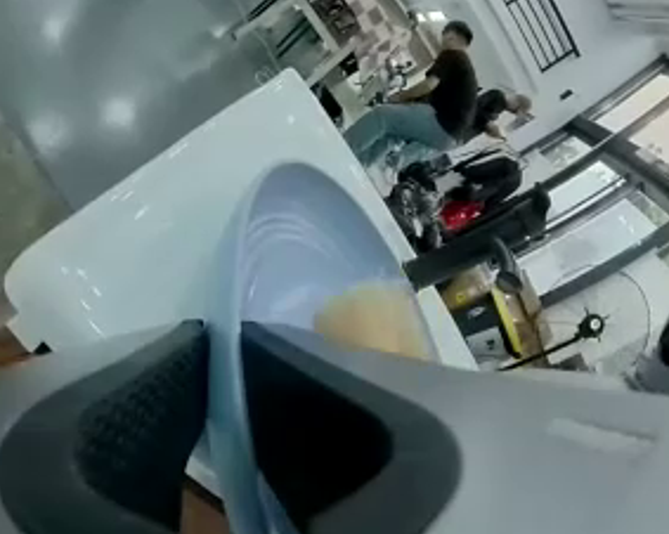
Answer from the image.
camera-to-point at column 398, row 34 distance	1.5 m
camera-to-point at column 209, row 29 distance	1.4 m
camera-to-point at column 308, row 15 distance	1.5 m
camera-to-point at column 535, row 202 distance	0.4 m
camera-to-point at column 147, row 38 distance	0.9 m
camera-to-point at column 483, row 322 distance	2.5 m
camera range to the point at column 173, row 76	1.0 m
real distance the point at column 398, row 34 to the point at column 535, row 202	1.5 m
